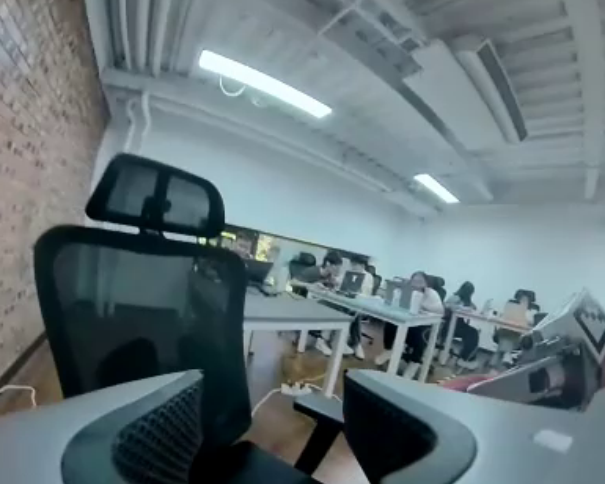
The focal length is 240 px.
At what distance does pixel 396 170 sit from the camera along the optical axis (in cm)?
412.5

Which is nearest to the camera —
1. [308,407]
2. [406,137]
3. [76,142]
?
[308,407]

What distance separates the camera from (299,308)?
136.4 cm

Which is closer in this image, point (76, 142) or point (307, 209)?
point (76, 142)

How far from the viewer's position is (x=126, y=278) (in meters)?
0.40

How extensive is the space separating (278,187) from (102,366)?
3245mm

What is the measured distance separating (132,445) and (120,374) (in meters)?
0.43

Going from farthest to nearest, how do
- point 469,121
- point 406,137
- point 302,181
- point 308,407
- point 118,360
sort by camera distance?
point 302,181 > point 406,137 > point 469,121 > point 308,407 > point 118,360

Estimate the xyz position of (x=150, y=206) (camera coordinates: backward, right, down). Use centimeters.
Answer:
(-50.1, -36.3, -9.2)

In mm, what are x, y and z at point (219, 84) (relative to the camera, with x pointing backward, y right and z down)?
(-2368, -895, -1834)

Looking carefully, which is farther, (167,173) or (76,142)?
(76,142)

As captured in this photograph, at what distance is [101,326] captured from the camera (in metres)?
0.33

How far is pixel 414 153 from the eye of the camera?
10.944ft

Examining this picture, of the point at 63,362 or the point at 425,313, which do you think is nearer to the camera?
the point at 63,362

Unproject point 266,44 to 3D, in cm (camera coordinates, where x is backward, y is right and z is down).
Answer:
(-185.3, -27.3, -182.8)

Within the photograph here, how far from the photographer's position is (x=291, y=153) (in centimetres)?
296.8

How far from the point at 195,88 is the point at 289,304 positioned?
2238mm

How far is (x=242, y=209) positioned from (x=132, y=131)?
165.0 centimetres

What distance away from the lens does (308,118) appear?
9.914 feet

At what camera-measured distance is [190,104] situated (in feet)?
6.63

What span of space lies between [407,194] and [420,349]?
2.90m

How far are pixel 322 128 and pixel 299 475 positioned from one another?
3543 millimetres

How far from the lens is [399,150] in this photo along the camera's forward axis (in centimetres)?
337.5
